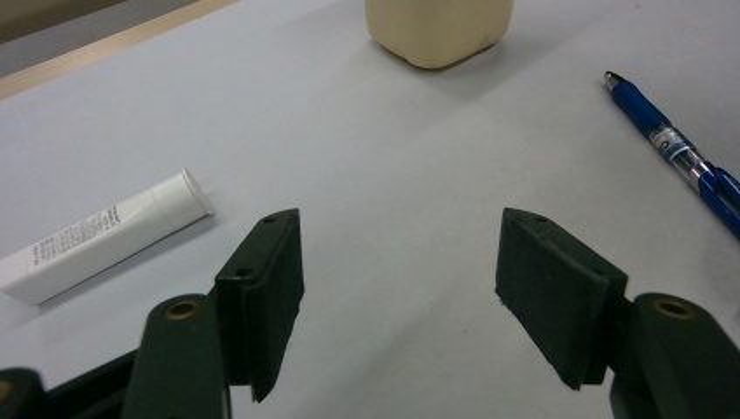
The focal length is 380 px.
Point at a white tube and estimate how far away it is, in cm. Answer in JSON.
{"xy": [54, 264], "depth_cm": 16.6}
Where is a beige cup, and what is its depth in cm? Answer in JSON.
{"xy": [433, 30], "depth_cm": 22.9}
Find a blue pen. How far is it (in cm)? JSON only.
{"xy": [712, 182], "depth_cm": 17.4}
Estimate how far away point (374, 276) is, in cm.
16.8
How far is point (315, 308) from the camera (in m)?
0.161
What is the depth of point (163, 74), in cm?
29.2
